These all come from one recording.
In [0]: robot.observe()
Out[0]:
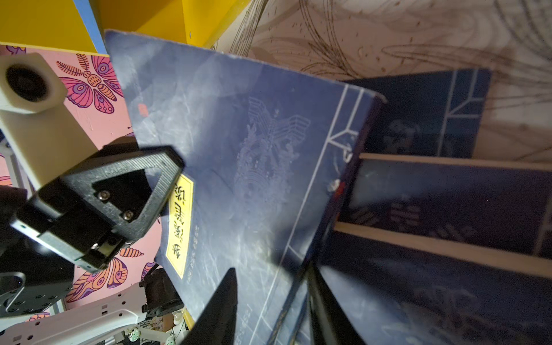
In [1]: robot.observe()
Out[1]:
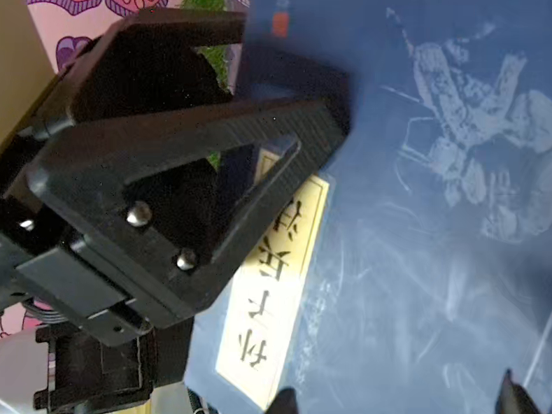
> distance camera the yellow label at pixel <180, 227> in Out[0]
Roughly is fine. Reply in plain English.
It's roughly 0.15 meters from the lens.
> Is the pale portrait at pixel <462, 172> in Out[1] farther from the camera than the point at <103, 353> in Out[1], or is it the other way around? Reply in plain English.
The point at <103, 353> in Out[1], I'd say.
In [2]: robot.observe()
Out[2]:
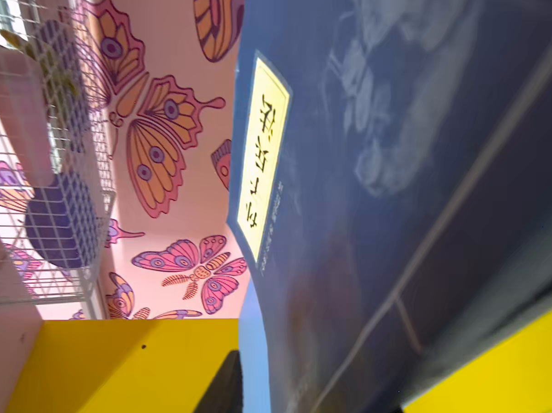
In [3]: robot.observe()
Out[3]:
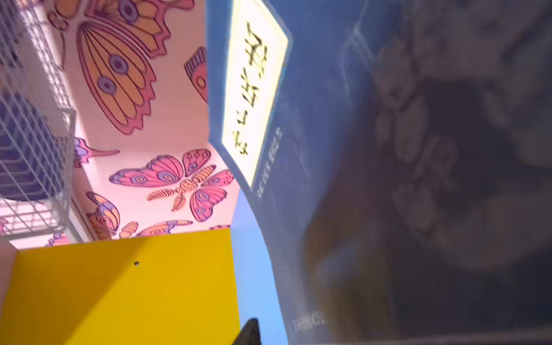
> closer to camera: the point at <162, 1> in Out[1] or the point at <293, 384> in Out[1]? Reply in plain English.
The nearer one is the point at <293, 384> in Out[1].
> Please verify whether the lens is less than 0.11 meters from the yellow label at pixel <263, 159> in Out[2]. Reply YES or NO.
NO
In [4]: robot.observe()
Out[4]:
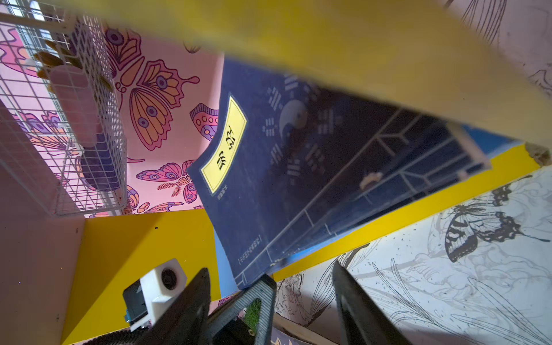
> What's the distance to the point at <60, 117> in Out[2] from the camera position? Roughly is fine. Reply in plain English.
Around 0.23 meters.
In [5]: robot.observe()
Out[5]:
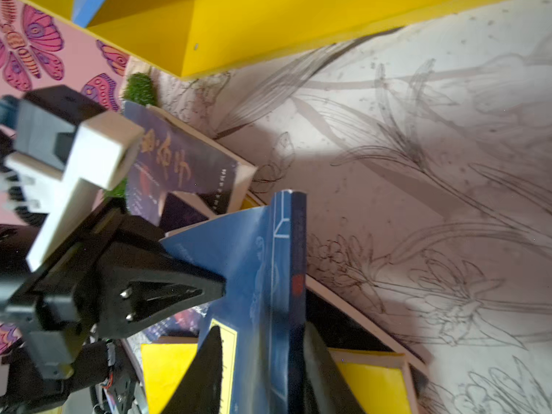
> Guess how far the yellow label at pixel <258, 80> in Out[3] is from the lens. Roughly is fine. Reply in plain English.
That's 0.11 meters.
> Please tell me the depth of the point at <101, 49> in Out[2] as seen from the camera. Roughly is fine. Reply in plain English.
0.34 meters or so.
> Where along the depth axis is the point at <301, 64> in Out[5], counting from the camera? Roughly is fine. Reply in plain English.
I'd say 0.22 meters.
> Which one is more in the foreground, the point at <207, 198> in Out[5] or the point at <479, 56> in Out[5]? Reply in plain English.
Looks like the point at <479, 56> in Out[5].
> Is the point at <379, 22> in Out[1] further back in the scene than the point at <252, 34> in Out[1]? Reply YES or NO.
NO
